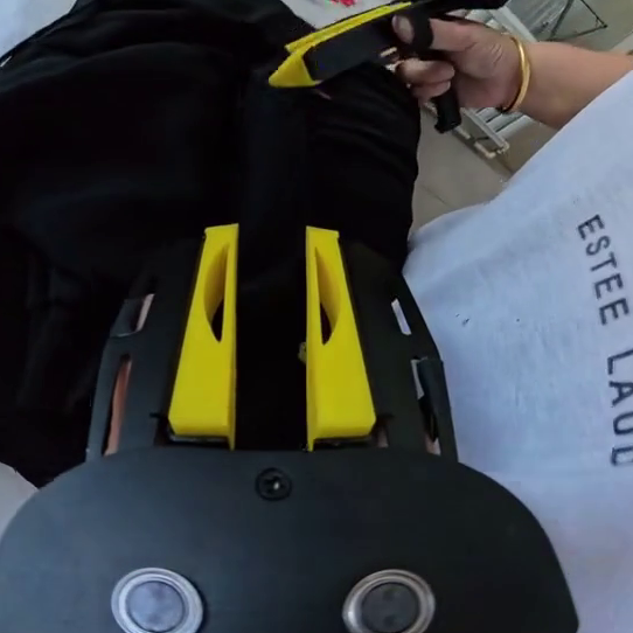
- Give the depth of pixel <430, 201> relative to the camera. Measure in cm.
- 172.3 cm.
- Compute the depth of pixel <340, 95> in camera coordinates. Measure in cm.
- 32.1 cm.
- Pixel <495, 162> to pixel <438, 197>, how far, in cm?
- 103.4 cm.
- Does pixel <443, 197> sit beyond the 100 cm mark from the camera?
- Yes.
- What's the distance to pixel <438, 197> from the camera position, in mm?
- 1766 mm.
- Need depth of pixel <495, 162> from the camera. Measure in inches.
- 88.9 in.
